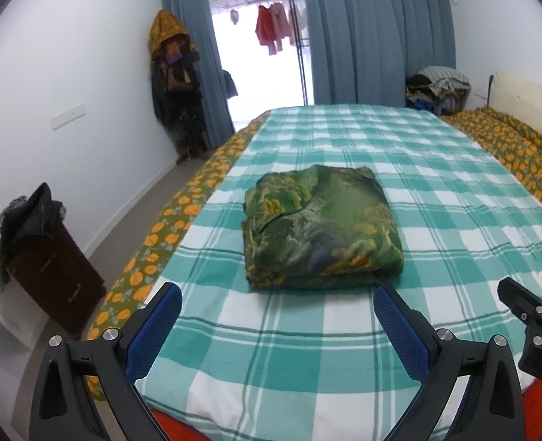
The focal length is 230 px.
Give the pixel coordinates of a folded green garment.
column 321, row 230

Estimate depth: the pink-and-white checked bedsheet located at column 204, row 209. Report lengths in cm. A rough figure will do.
This image doesn't seem to have a pink-and-white checked bedsheet in it.

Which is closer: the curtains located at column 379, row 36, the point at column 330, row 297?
The point at column 330, row 297.

